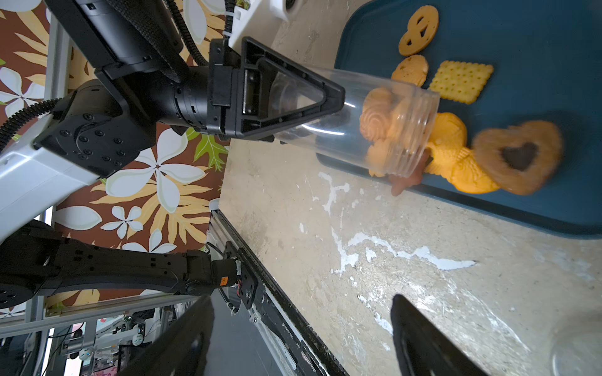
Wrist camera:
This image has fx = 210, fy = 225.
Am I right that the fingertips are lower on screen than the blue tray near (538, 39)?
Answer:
Yes.
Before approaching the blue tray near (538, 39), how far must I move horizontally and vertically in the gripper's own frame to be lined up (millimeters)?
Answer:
It's 192 mm right and 111 mm up in the gripper's frame.
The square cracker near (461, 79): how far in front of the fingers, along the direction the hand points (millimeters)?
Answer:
Approximately 163 mm.
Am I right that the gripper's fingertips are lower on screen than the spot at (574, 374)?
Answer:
No.
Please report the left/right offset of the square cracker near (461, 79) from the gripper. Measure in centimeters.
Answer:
Something like 15.3 cm right.
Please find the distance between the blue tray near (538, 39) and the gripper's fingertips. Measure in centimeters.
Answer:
approx 26.3 cm
